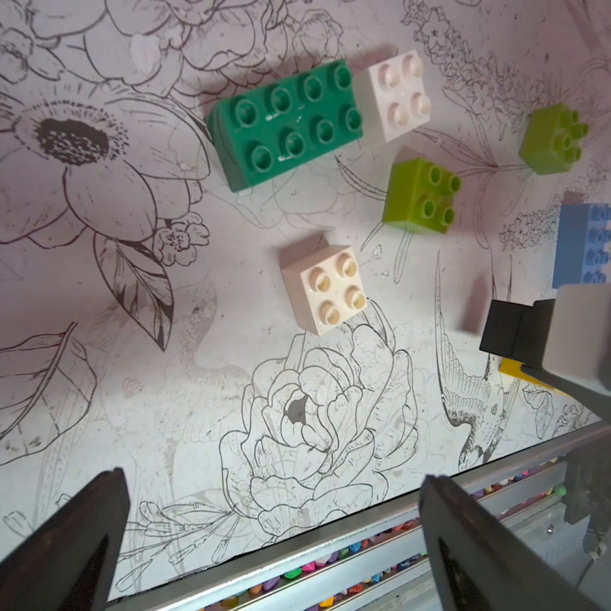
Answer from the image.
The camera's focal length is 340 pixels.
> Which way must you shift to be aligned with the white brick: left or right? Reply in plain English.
Measured against the claw, the white brick lies right.
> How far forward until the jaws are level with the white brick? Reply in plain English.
Depth-wise, along the approach, the white brick lies in front of the fingers by 4.9 in.
